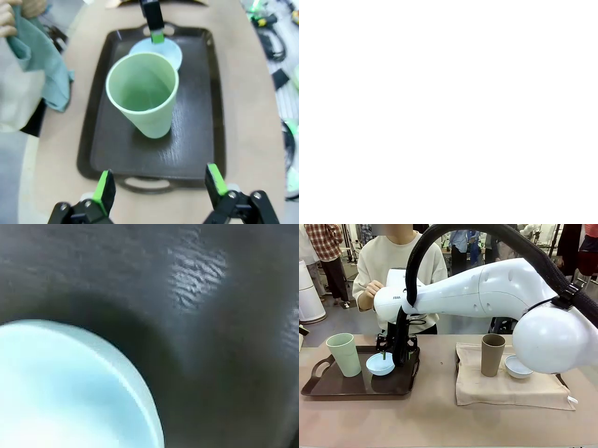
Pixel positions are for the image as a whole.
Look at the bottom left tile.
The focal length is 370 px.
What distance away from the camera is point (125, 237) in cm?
17.9

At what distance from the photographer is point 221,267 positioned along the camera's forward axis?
173 millimetres

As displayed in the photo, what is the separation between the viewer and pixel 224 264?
172 millimetres

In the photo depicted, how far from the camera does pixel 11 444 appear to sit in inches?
6.54

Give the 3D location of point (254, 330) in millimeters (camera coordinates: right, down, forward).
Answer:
(51, -3, 177)

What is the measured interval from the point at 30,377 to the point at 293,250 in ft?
0.432

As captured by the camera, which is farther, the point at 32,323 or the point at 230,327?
the point at 230,327

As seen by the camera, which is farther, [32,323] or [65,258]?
[65,258]

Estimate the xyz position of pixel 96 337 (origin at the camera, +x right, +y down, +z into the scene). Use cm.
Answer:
(-2.3, 0.1, 15.8)

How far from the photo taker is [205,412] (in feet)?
0.640

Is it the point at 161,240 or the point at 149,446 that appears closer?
the point at 149,446

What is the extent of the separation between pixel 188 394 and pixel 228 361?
29 mm

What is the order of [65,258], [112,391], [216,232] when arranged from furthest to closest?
[65,258] > [216,232] > [112,391]

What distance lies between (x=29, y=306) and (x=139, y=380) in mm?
87

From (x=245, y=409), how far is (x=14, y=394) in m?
0.117

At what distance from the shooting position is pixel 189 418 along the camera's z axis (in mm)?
198

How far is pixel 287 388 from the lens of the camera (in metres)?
0.181

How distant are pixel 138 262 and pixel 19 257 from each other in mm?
68

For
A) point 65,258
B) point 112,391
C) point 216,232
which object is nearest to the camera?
point 112,391

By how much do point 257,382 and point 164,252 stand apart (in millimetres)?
80

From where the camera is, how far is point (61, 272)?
7.55 inches

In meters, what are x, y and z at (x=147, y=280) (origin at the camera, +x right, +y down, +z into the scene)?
(-0.001, -0.027, 0.183)

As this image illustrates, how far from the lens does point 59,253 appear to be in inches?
7.44
